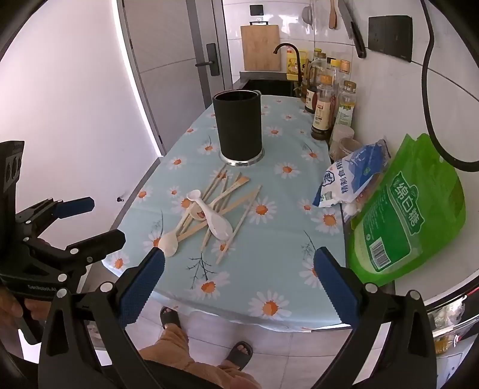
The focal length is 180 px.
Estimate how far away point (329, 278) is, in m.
0.085
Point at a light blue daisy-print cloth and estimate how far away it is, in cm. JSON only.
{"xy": [265, 281], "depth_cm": 26.1}
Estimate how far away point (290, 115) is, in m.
0.621
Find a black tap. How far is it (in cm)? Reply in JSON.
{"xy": [290, 45], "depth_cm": 76.4}
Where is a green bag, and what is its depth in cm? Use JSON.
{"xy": [389, 232], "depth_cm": 17.7}
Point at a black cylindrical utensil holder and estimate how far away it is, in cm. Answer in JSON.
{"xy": [236, 108], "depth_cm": 34.2}
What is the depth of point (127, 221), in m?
0.362
